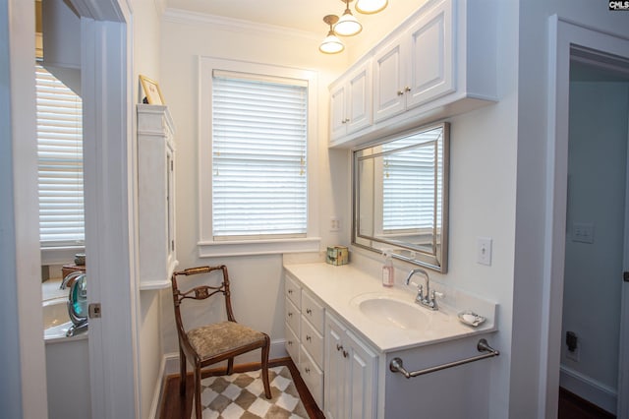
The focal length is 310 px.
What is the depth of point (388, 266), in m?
2.027
